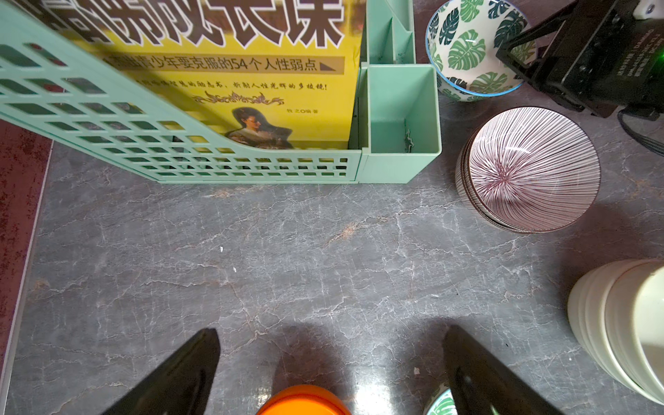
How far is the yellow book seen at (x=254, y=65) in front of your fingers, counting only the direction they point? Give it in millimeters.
I'd say 91 mm.
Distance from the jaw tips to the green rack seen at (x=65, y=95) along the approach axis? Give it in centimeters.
That'd be 8.6 cm.
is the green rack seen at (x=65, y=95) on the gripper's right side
No
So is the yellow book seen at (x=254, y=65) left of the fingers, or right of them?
Left, no doubt.
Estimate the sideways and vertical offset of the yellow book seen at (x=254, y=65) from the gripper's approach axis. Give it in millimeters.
Move 43 mm to the left and 95 mm up.
